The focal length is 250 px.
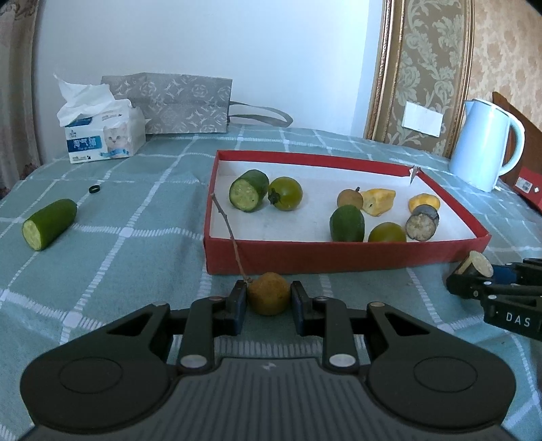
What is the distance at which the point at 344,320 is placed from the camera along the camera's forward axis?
83 mm

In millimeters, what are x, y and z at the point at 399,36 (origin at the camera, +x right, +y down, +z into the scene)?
(400, -580, 534)

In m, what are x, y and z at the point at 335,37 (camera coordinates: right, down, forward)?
(0.213, -0.599, 0.621)

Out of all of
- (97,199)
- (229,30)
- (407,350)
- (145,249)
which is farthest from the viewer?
(229,30)

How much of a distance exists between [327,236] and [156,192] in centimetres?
19.7

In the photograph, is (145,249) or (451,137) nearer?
(145,249)

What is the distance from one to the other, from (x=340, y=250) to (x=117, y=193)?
0.849 ft

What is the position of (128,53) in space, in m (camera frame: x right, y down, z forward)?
(-0.456, -0.562, 0.588)

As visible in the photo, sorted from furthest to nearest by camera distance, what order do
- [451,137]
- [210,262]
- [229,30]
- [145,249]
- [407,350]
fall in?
[451,137] > [229,30] > [145,249] > [210,262] > [407,350]

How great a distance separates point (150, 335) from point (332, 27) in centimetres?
88.4

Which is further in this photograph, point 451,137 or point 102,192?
point 451,137

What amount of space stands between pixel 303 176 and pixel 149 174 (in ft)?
0.695

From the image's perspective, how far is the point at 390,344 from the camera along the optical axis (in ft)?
0.208

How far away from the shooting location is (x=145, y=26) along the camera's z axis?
54.4 cm

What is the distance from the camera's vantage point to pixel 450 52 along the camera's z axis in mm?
548

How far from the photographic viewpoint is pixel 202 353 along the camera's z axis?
64 millimetres

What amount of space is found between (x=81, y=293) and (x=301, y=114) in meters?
0.783

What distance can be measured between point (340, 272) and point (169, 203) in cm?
18.7

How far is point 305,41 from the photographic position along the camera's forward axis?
0.630m

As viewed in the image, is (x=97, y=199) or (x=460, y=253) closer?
(x=460, y=253)

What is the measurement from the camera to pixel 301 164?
336 millimetres

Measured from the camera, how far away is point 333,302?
0.099 meters

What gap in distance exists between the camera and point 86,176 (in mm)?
296
